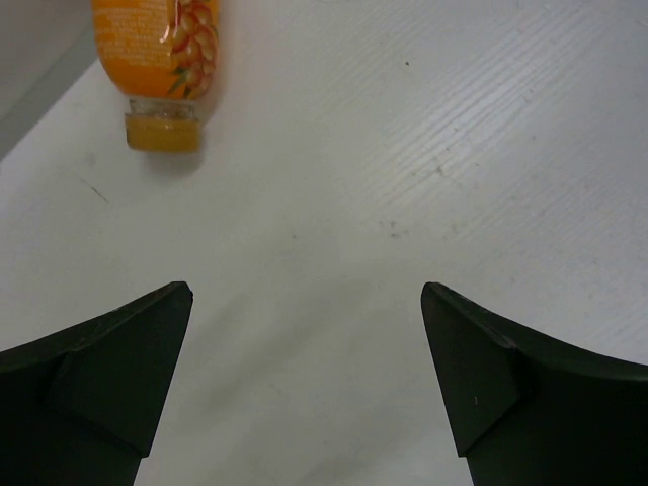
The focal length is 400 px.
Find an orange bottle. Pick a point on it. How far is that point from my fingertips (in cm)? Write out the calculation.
Where the fingertips would meet: at (311, 292), depth: about 14.9 cm
Orange bottle: at (167, 52), depth: about 19.3 cm
Ahead = object depth - fingertip depth = 19.3 - 14.9 = 4.4 cm
Right of the fingertips: about -7.2 cm
Down from the fingertips: about -11.3 cm
Straight-line distance = sqrt(ahead^2 + right^2 + down^2) = sqrt(4.4^2 + (-7.2)^2 + (-11.3)^2) = 14.1 cm
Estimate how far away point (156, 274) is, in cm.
25.3
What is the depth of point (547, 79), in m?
0.215
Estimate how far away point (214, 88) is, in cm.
24.3
